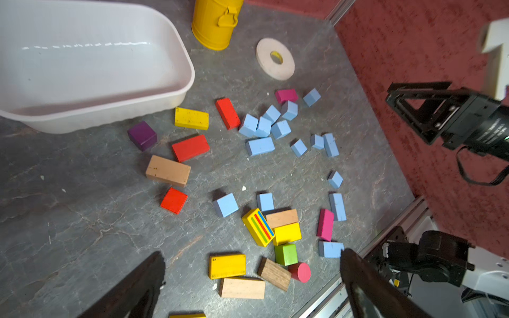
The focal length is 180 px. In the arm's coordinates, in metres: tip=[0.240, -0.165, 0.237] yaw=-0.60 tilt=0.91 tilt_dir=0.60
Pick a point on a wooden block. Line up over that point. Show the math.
Wooden block: pixel (165, 170)
Spot straight below the gripper: (193, 238)
Error right in the picture ≈ -0.055 m
Error up in the picture ≈ 0.093 m
Picture right, in the arm's axes = (cos(yaw), sin(yaw)) = (cos(-0.60), sin(-0.60)) = (0.825, -0.565)
Picture up, in the arm's axes = (-sin(yaw), cos(yaw)) = (0.565, 0.825)
Move = error right * picture right + error up * picture up = -0.055 * (0.825, -0.565) + 0.093 * (0.565, 0.825) = (0.007, 0.108) m
Goal = tip + move = (0.240, -0.165) + (0.007, 0.108) = (0.247, -0.057) m
Length of the move = sqrt(0.007^2 + 0.108^2) = 0.108 m
Already lined up (within 0.02 m)? 0.108 >= 0.02, so no
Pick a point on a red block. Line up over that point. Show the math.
Red block: pixel (223, 104)
Spot straight below the gripper: (193, 238)
Error right in the picture ≈ 0.034 m
Error up in the picture ≈ 0.243 m
Picture right, in the arm's axes = (cos(yaw), sin(yaw)) = (cos(-0.60), sin(-0.60)) = (0.825, -0.565)
Picture up, in the arm's axes = (-sin(yaw), cos(yaw)) = (0.565, 0.825)
Move = error right * picture right + error up * picture up = 0.034 * (0.825, -0.565) + 0.243 * (0.565, 0.825) = (0.165, 0.181) m
Goal = tip + move = (0.240, -0.165) + (0.165, 0.181) = (0.405, 0.016) m
Length of the move = sqrt(0.165^2 + 0.181^2) = 0.245 m
Already lined up (within 0.02 m)? 0.245 >= 0.02, so no
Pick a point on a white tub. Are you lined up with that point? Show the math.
White tub: pixel (96, 64)
Spot straight below the gripper: (193, 238)
Error right in the picture ≈ -0.185 m
Error up in the picture ≈ 0.258 m
Picture right, in the arm's axes = (cos(yaw), sin(yaw)) = (cos(-0.60), sin(-0.60)) = (0.825, -0.565)
Picture up, in the arm's axes = (-sin(yaw), cos(yaw)) = (0.565, 0.825)
Move = error right * picture right + error up * picture up = -0.185 * (0.825, -0.565) + 0.258 * (0.565, 0.825) = (-0.007, 0.317) m
Goal = tip + move = (0.240, -0.165) + (-0.007, 0.317) = (0.233, 0.152) m
Length of the move = sqrt((-0.007)^2 + 0.317^2) = 0.317 m
Lined up (within 0.02 m)? 0.317 >= 0.02, so no
